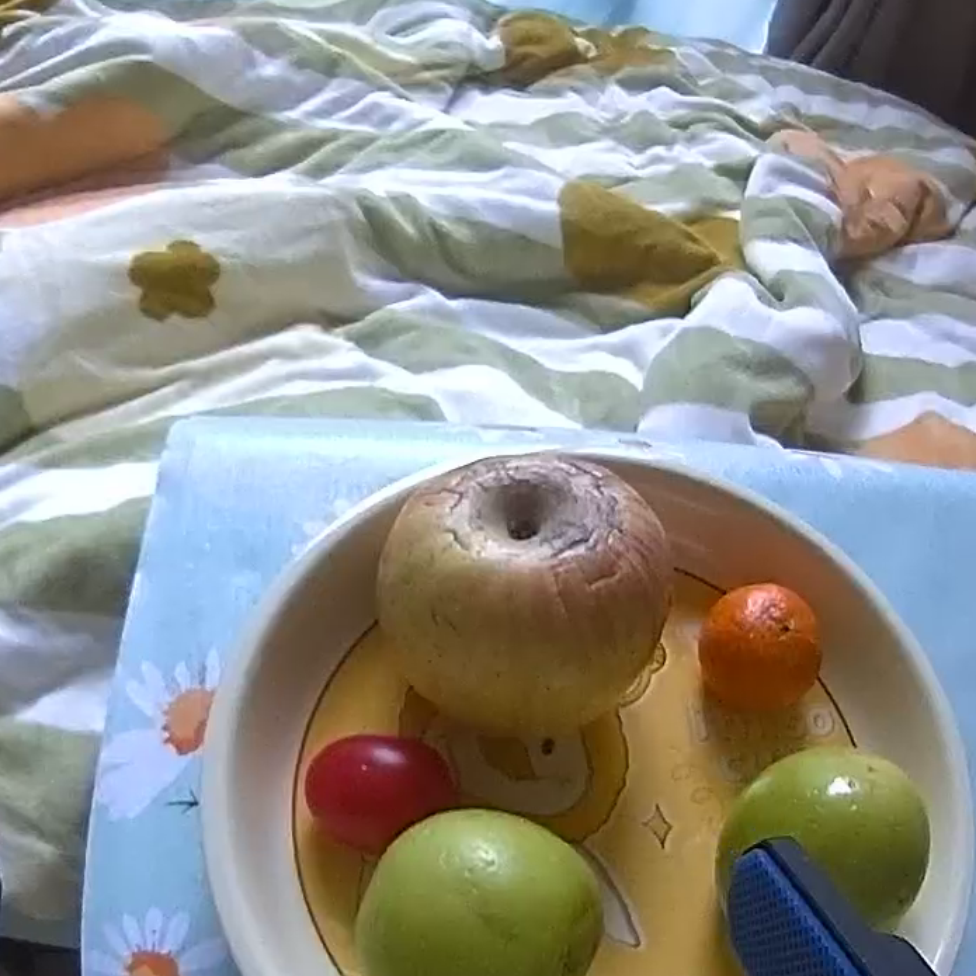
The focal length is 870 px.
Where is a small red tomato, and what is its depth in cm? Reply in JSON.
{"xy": [379, 791], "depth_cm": 19.7}
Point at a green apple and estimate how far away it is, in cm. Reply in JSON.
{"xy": [478, 927], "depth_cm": 15.4}
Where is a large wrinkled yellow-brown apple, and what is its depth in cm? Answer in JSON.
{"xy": [521, 587], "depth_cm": 18.3}
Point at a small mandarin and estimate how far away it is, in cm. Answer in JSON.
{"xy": [760, 643], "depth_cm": 21.5}
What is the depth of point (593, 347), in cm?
60.1
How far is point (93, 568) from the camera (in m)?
0.429
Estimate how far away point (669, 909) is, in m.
0.203
